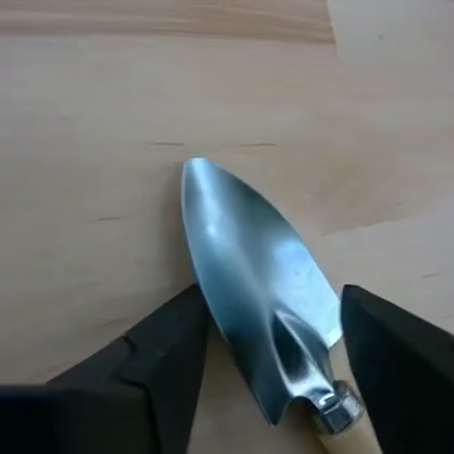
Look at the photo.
Operator: How do I get my jaws over to the trowel at (254, 290)? Need all three directions.
Robot: left 0.006 m, up 0.010 m, back 0.012 m
